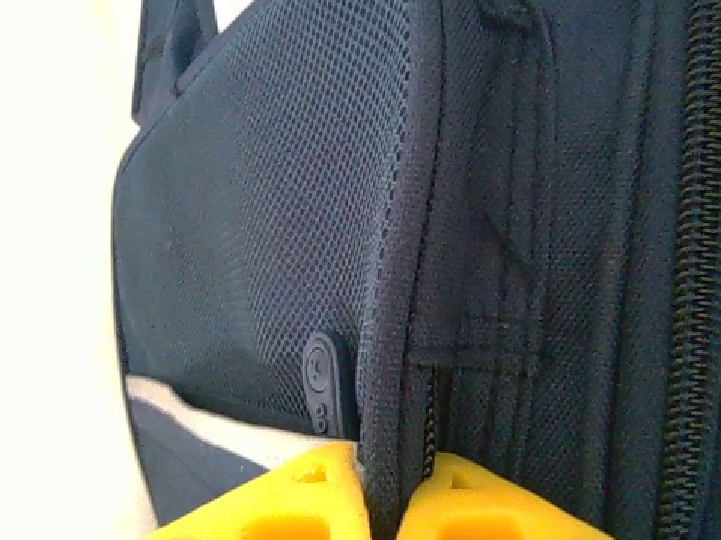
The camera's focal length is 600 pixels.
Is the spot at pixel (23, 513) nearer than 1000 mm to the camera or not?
yes
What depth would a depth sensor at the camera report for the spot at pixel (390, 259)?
about 79 mm
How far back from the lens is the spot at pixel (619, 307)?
about 97 mm
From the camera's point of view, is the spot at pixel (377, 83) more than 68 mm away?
yes
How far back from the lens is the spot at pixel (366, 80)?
about 89 mm
